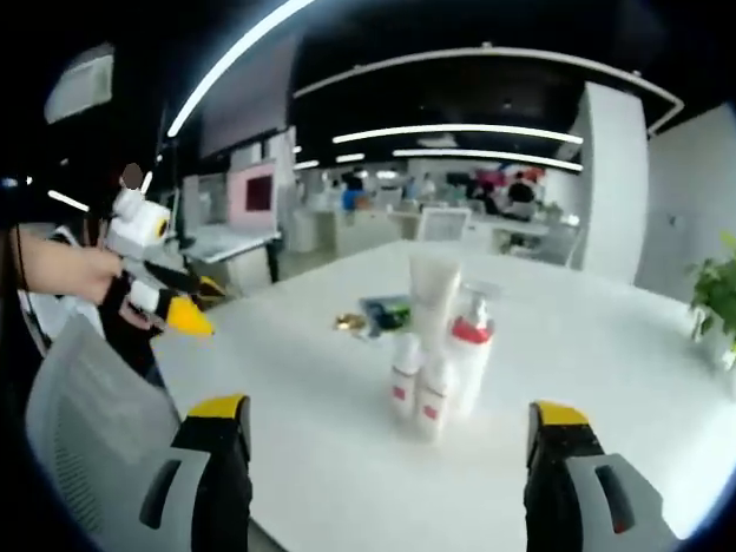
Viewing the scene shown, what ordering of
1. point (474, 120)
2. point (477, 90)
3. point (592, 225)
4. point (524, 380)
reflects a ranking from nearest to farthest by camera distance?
point (524, 380), point (592, 225), point (477, 90), point (474, 120)

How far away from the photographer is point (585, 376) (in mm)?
269

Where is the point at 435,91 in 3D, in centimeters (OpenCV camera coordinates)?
(92.2, -269.3, 280.2)

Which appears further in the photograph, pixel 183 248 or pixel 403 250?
pixel 403 250

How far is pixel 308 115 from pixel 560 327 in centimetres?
471.7

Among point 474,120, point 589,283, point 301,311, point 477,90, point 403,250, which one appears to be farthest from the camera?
point 474,120

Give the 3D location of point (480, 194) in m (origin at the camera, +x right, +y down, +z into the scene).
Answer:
(1.863, -1.399, 3.741)

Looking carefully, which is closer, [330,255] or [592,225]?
[592,225]

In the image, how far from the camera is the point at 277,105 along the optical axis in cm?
52.5

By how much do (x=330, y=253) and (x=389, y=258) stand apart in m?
2.857

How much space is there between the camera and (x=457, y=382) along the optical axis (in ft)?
0.707

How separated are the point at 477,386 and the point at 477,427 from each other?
58 millimetres

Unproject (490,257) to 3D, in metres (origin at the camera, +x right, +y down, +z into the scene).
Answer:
(0.504, -0.080, 0.951)

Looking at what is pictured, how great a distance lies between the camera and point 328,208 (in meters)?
3.408

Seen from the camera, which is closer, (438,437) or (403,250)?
(438,437)

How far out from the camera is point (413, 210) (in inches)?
109.69

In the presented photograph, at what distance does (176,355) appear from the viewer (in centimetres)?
36.7

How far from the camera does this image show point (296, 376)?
340mm

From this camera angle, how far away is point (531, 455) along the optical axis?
6.0 cm

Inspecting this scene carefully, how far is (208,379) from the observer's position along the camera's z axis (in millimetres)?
318

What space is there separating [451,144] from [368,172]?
1564 millimetres

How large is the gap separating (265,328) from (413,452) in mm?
372

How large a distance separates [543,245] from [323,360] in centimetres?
229.8
